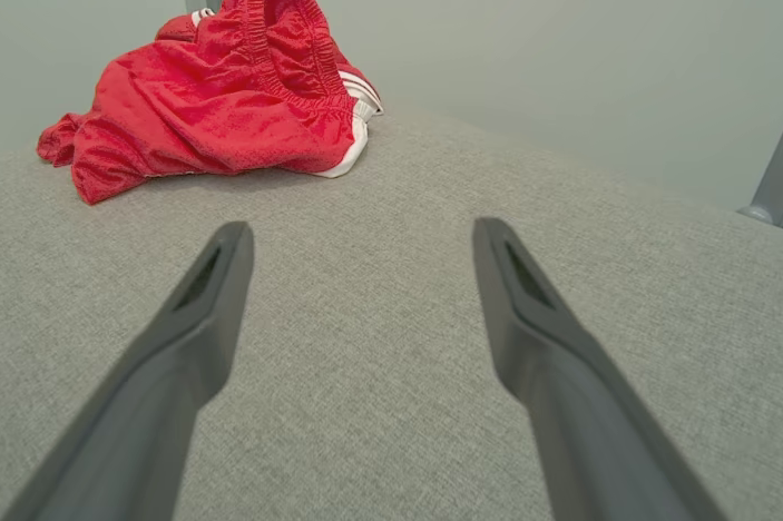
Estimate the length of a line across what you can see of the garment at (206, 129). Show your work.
Actual span: about 22.4 cm
Opposite edges: (97, 202), (335, 44)
Span in pixels = sqrt((335 - 97)^2 + (202 - 44)^2) = 286 px
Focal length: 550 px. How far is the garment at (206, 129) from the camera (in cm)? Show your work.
Depth = focal length * actual span / span in pixels = 550 * 22.4 / 286 = 43.1 cm
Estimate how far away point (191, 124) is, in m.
0.39
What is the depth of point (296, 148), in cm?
36.8
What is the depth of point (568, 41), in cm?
68.6
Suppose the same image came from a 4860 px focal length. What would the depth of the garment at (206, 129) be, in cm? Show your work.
Depth = focal length * actual span / span in pixels = 4860 * 22.4 / 286 = 380.6 cm
